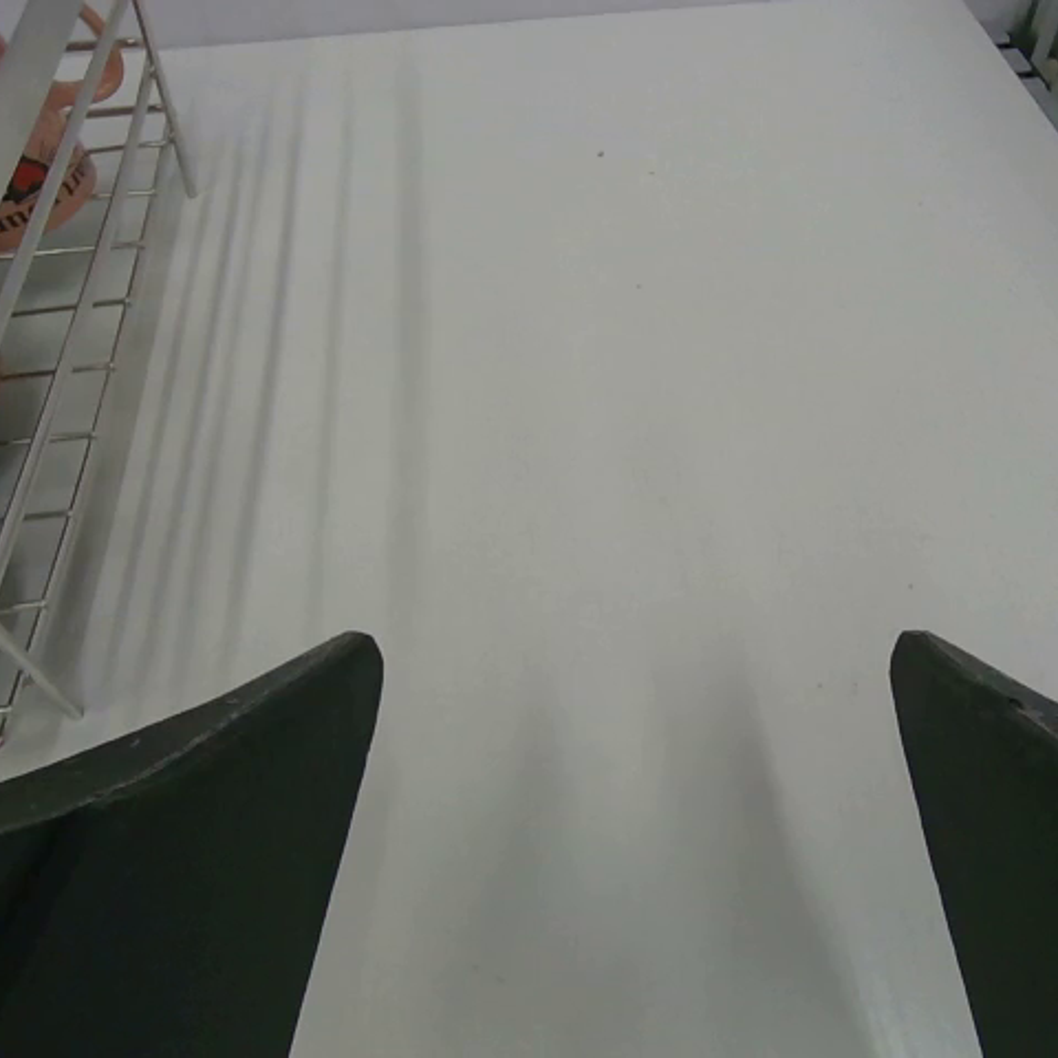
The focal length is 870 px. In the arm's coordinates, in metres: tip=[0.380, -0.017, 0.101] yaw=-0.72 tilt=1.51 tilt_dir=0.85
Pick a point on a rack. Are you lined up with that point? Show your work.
Rack: pixel (51, 397)
Where the gripper would land if it went straight down: (643, 820)
Gap right in the picture ≈ -0.178 m
Gap up in the picture ≈ 0.115 m
Picture right, in the arm's axes = (cos(yaw), sin(yaw)) = (cos(-0.72), sin(-0.72)) = (0.752, -0.659)
Picture up, in the arm's axes = (-sin(yaw), cos(yaw)) = (0.659, 0.752)
Move = gap right * picture right + gap up * picture up = -0.178 * (0.752, -0.659) + 0.115 * (0.659, 0.752) = (-0.058, 0.204) m
Goal = tip + move = (0.380, -0.017) + (-0.058, 0.204) = (0.322, 0.187) m
Distance to move = sqrt((-0.058)^2 + 0.204^2) = 0.212 m
Lined up (within 0.02 m)? 0.212 >= 0.02, so no
